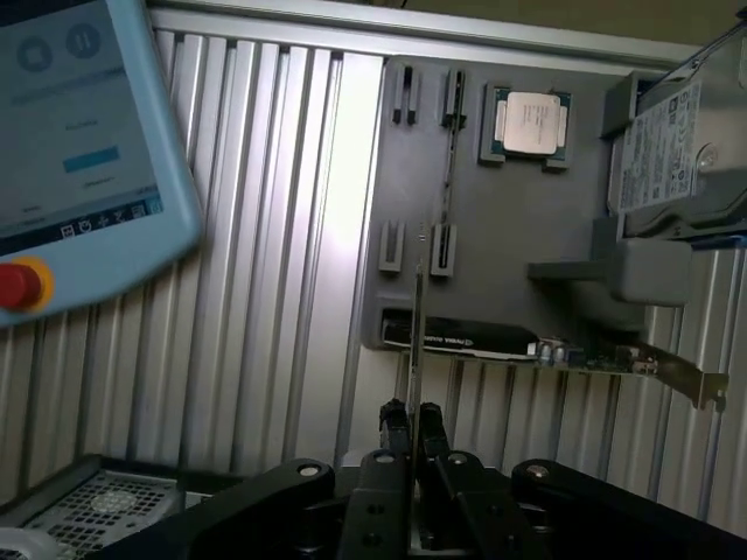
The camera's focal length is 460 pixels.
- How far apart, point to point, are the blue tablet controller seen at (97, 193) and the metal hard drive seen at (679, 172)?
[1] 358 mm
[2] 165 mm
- [1] 358 mm
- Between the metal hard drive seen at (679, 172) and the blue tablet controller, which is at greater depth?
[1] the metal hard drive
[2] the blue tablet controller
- [2] the blue tablet controller
